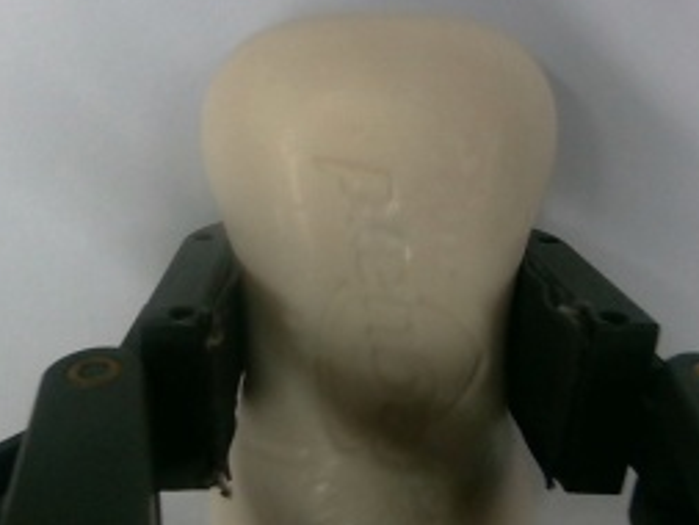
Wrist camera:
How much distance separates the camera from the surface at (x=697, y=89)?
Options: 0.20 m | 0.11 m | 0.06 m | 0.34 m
0.11 m
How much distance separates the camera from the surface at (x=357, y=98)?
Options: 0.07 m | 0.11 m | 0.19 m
0.07 m
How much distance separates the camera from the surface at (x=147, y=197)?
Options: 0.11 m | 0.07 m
0.11 m
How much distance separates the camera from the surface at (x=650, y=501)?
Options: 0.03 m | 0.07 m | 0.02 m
0.07 m
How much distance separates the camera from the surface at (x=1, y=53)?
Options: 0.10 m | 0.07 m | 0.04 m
0.10 m
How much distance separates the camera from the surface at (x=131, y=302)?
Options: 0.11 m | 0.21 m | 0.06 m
0.11 m
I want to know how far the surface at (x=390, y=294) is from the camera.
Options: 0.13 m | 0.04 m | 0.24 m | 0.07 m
0.07 m
